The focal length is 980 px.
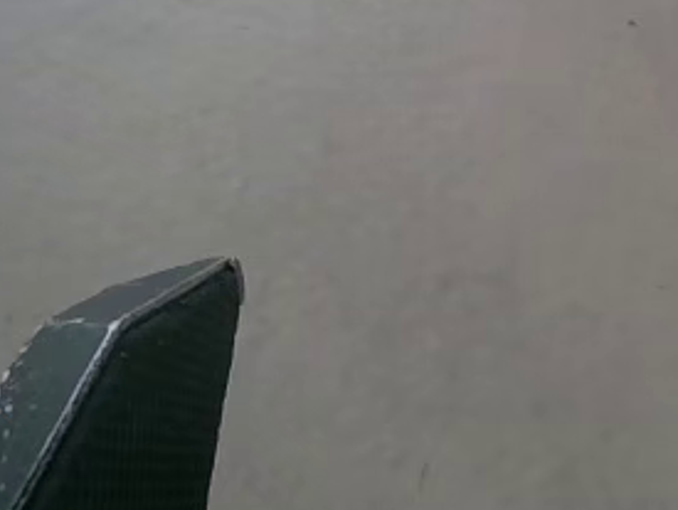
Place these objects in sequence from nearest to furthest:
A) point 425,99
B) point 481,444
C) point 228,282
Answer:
point 228,282
point 481,444
point 425,99

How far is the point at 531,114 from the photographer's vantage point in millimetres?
198

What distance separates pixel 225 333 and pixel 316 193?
8.3 centimetres

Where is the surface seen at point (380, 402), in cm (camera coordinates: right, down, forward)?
(0.7, 2.4, 15.7)

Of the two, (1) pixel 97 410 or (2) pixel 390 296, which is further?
(2) pixel 390 296

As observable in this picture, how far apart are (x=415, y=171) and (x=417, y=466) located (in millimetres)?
60

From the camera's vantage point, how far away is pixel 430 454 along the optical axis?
6.00 inches

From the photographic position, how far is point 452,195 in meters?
0.18

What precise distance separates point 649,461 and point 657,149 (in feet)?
0.24

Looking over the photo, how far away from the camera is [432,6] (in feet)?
0.70

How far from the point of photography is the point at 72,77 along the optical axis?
0.625 feet

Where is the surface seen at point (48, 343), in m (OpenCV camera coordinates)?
(-0.022, 0.007, 0.079)

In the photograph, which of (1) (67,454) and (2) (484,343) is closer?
(1) (67,454)

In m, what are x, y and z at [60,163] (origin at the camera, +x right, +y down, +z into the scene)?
(-0.048, -0.016, 0.179)

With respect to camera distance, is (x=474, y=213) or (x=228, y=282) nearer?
(x=228, y=282)

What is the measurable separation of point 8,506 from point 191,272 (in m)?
0.04

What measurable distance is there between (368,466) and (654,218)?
0.255ft

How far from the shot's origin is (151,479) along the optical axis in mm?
81

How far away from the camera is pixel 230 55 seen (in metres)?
0.20

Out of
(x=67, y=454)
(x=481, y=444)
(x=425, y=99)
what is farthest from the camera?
(x=425, y=99)

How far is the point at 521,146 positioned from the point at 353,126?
0.110ft

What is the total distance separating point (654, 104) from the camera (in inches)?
8.04

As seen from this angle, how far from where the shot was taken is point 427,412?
6.17 inches
